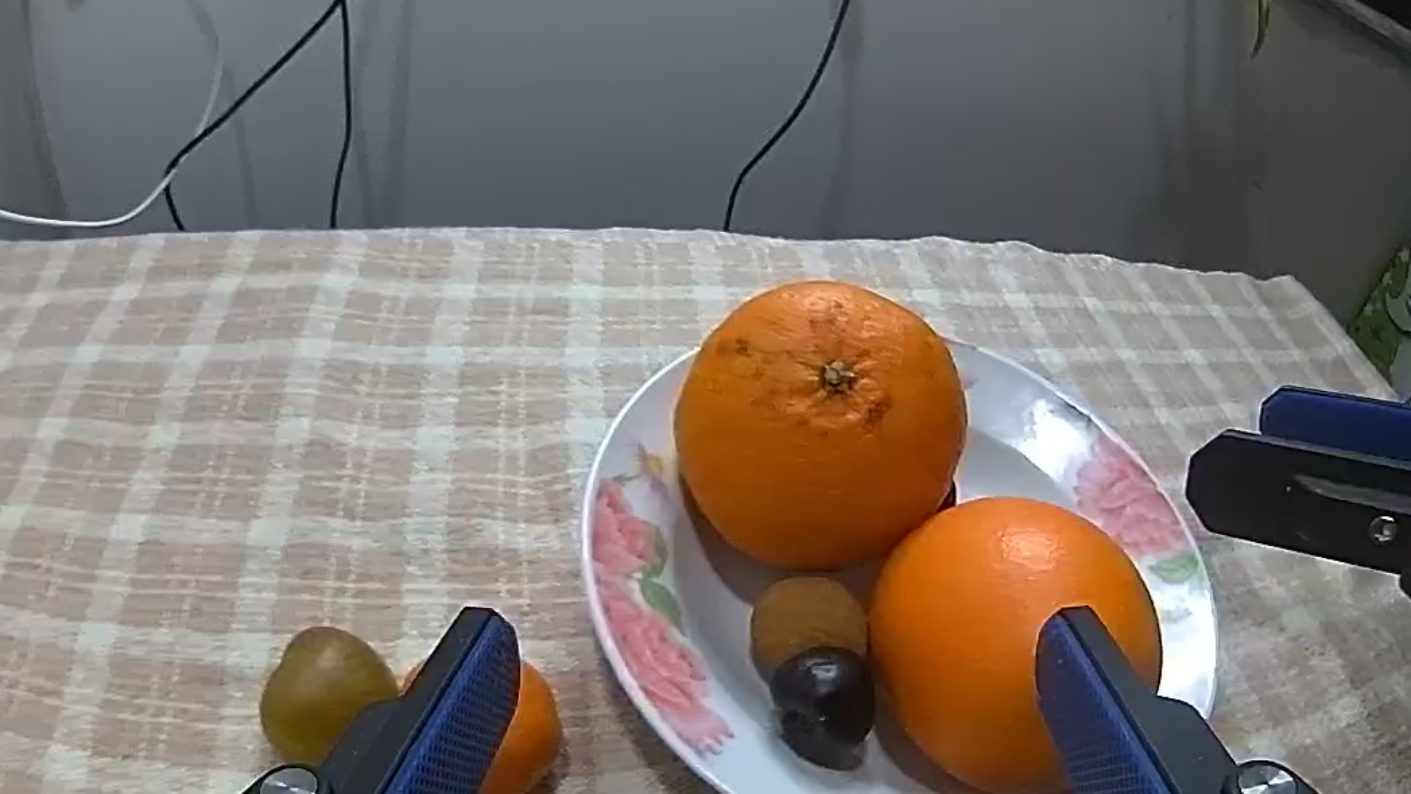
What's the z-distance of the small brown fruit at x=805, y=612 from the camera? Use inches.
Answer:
It's roughly 7.8in from the lens.
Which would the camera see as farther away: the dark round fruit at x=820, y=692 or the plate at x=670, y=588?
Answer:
Probably the plate.
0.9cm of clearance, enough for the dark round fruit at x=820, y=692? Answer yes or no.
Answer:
no
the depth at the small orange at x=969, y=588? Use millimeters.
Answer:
Somewhere near 169mm.
